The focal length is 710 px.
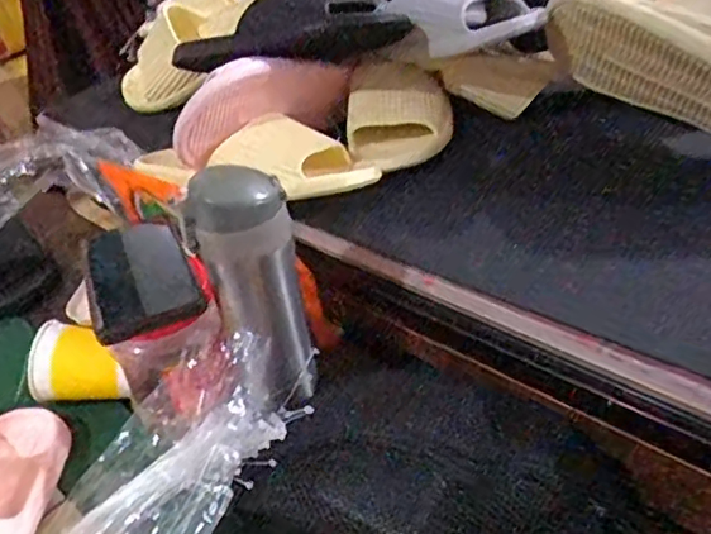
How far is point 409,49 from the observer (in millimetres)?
692

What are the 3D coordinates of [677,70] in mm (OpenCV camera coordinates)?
(274, -168, 601)

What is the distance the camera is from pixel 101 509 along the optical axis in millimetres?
499

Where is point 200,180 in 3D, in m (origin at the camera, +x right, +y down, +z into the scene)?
(-0.101, -0.056, 0.458)

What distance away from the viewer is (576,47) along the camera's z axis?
64.1 cm

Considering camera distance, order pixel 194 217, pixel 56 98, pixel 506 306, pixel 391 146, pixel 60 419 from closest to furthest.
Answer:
pixel 194 217 → pixel 506 306 → pixel 60 419 → pixel 391 146 → pixel 56 98

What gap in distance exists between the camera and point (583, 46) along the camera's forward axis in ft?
2.063

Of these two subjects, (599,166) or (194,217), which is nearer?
(194,217)

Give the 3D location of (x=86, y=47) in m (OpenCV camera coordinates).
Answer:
(-0.544, -0.444, 1.427)

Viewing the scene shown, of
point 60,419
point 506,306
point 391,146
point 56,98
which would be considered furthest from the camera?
point 56,98

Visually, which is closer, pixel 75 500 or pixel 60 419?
pixel 75 500

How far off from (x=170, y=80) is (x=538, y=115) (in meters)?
0.421

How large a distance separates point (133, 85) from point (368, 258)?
0.457m

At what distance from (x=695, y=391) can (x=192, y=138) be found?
43.7 centimetres

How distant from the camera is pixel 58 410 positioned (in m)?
0.618

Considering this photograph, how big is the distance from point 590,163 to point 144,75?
52.7 centimetres

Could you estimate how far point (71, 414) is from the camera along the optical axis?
0.621 metres

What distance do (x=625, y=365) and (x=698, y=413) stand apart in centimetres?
5.0

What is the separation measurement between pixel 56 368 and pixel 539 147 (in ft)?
1.643

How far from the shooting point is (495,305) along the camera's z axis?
0.517 metres

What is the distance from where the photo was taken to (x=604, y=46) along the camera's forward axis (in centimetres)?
61.7

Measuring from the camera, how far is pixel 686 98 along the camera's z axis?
24.71 inches

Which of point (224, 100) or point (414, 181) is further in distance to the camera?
point (414, 181)
